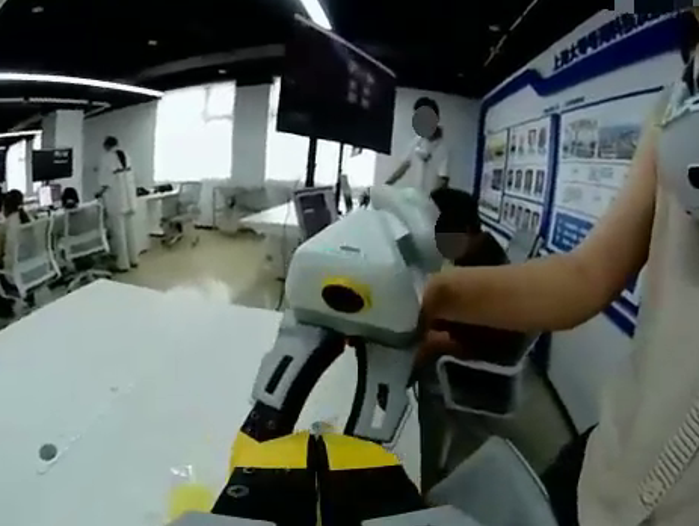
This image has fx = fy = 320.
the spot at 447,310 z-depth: 0.280 m.
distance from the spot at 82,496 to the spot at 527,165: 3.405 m.
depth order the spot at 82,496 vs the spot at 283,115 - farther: The spot at 283,115.
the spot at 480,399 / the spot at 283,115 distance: 1.184 m.
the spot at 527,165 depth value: 2.610 m.
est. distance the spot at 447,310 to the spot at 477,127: 4.729 m.
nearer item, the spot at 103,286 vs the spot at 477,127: The spot at 103,286.
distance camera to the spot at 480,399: 1.095 m.
